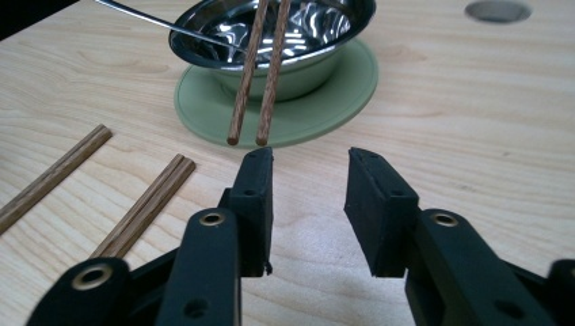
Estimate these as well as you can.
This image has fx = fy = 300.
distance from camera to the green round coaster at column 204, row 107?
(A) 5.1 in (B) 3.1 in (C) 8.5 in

(C) 8.5 in

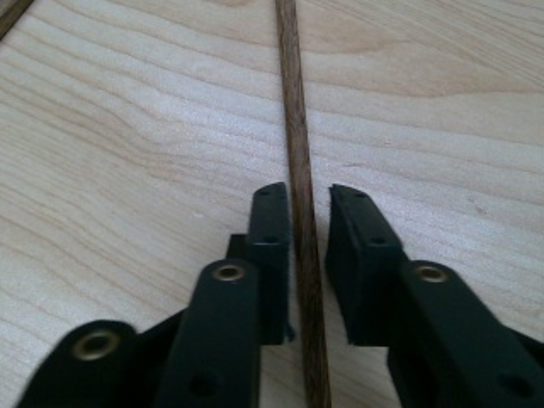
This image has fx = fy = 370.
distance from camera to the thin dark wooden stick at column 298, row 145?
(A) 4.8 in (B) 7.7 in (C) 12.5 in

(A) 4.8 in

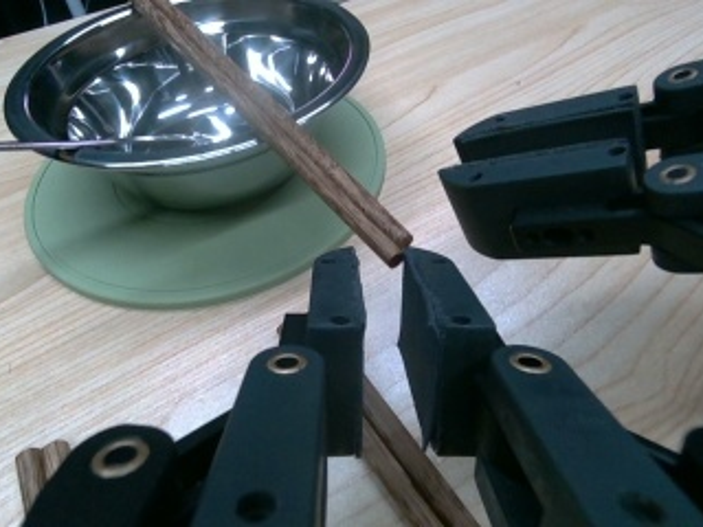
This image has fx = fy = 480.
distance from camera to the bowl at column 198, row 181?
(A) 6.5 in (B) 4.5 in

(A) 6.5 in

